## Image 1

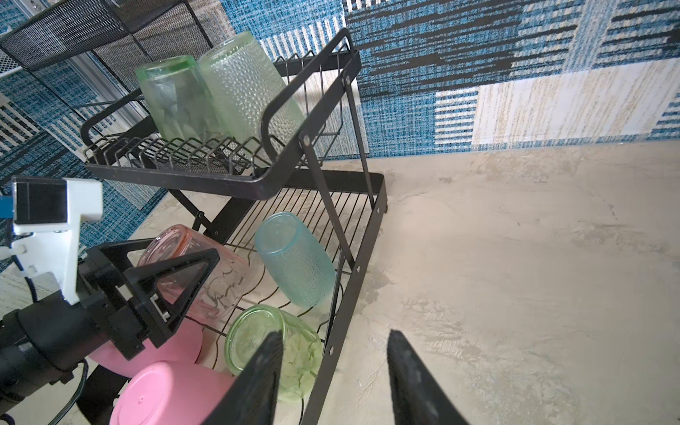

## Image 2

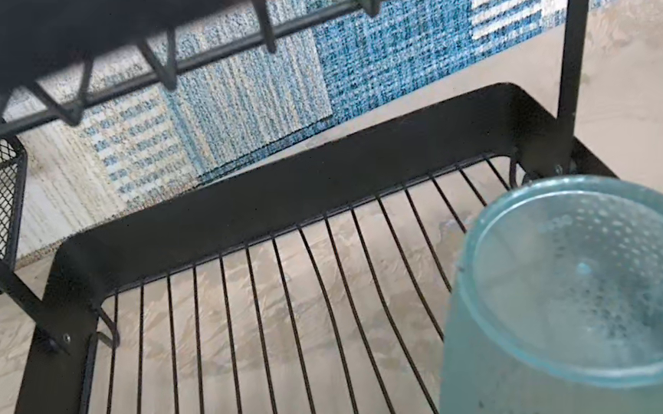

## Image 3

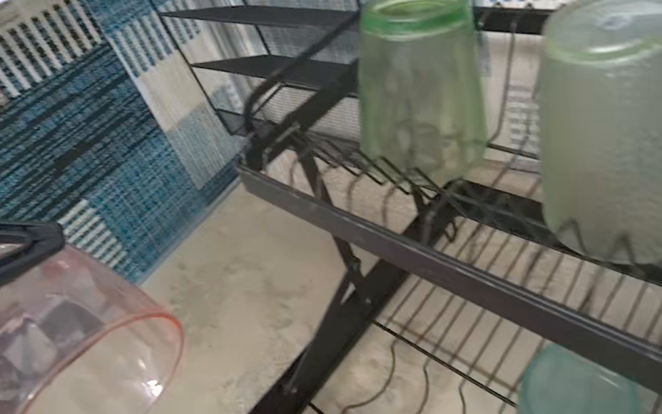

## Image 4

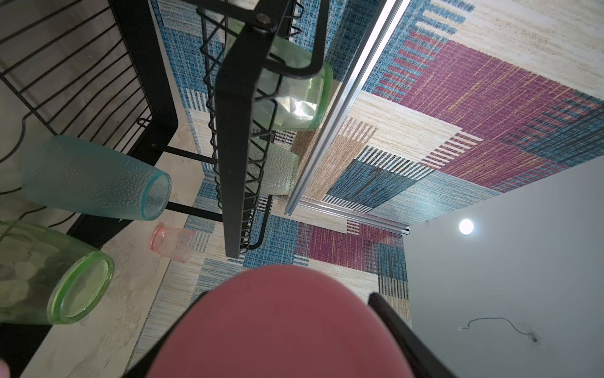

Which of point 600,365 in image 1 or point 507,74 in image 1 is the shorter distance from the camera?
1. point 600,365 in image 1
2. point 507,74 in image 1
1

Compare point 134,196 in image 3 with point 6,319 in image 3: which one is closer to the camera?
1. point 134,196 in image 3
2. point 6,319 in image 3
2

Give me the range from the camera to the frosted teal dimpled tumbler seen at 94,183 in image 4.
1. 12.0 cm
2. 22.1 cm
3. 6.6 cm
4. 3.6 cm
2

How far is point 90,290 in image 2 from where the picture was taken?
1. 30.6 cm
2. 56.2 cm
1

